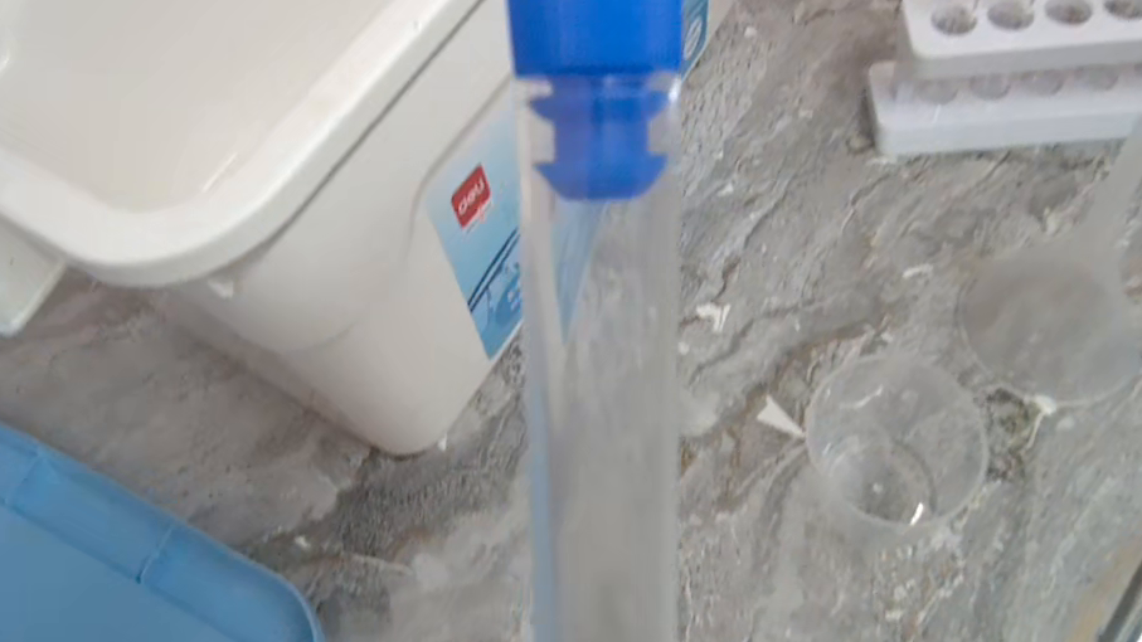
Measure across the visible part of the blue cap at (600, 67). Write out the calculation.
Real size ≈ 1.5 cm
Opposite edges: (515, 69), (682, 67)
Size in the image = √((682 − 515)² + (69 − 67)²) = 167 px
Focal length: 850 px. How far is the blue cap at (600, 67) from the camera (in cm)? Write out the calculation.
Depth = focal length × real size ÷ size in the image = 850 × 1.5 ÷ 167 = 7.6 cm
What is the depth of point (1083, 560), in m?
0.276
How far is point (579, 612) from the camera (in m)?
0.084
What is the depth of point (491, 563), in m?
0.304
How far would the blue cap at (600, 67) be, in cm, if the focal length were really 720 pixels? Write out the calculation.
Depth = focal length × real size ÷ size in the image = 720 × 1.5 ÷ 167 = 6.5 cm
